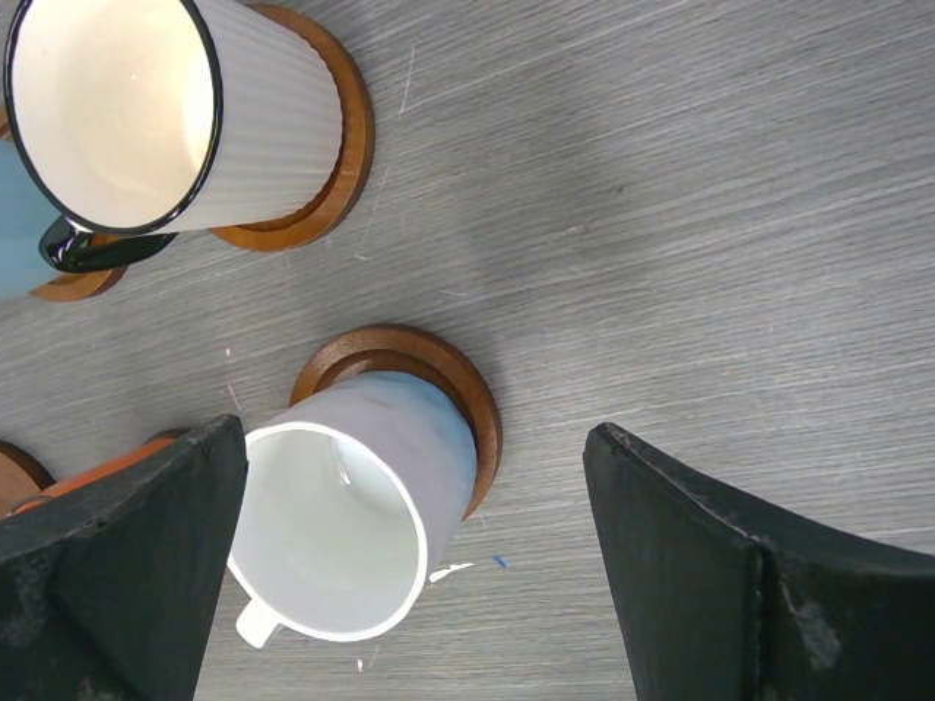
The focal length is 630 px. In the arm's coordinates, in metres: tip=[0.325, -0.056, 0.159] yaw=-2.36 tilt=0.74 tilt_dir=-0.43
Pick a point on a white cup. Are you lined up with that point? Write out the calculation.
White cup: at (358, 444)
Where the gripper would land if it went straight down: (518, 337)
Gap right in the picture: about -0.038 m
Gap up in the picture: about -0.023 m
Picture right, in the arm's axes = (cos(yaw), sin(yaw)) = (cos(-2.36), sin(-2.36)) = (-0.710, -0.704)
Picture up, in the arm's axes = (-sin(yaw), cos(yaw)) = (0.704, -0.710)
Move = gap right * picture right + gap up * picture up = -0.038 * (-0.710, -0.704) + (-0.023) * (0.704, -0.710) = (0.011, 0.043) m
New position = tip + move = (0.325, -0.056) + (0.011, 0.043) = (0.336, -0.013) m
Distance to move = sqrt(0.011^2 + 0.043^2) = 0.044 m
Lined up (within 0.02 m)? 0.044 >= 0.02, so no
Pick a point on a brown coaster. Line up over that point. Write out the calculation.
Brown coaster: at (371, 349)
Where the gripper would land if it went straight down: (518, 337)
Gap right in the picture: about -0.069 m
Gap up in the picture: about -0.007 m
Picture right, in the arm's axes = (cos(yaw), sin(yaw)) = (cos(-2.36), sin(-2.36)) = (-0.710, -0.704)
Picture up, in the arm's axes = (-sin(yaw), cos(yaw)) = (0.704, -0.710)
Move = gap right * picture right + gap up * picture up = -0.069 * (-0.710, -0.704) + (-0.007) * (0.704, -0.710) = (0.044, 0.054) m
New position = tip + move = (0.325, -0.056) + (0.044, 0.054) = (0.369, -0.002) m
Distance to move = sqrt(0.044^2 + 0.054^2) = 0.070 m
Lined up to begin with (within 0.02 m)? 0.070 >= 0.02, so no
